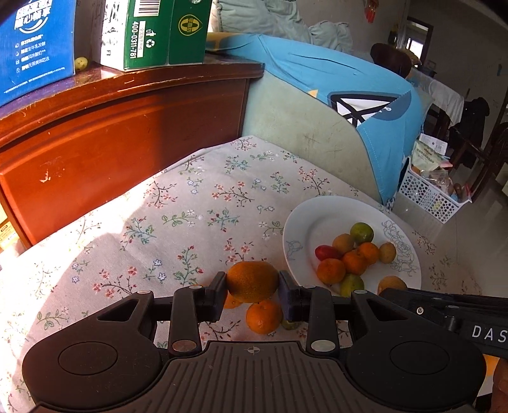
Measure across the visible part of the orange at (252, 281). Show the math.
Real size ≈ 2.5 cm
Edges: (252, 261), (252, 302)
Apparent size = 302 − 261 = 41 px
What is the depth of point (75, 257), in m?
0.219
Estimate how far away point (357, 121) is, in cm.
33.2
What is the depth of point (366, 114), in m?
0.319
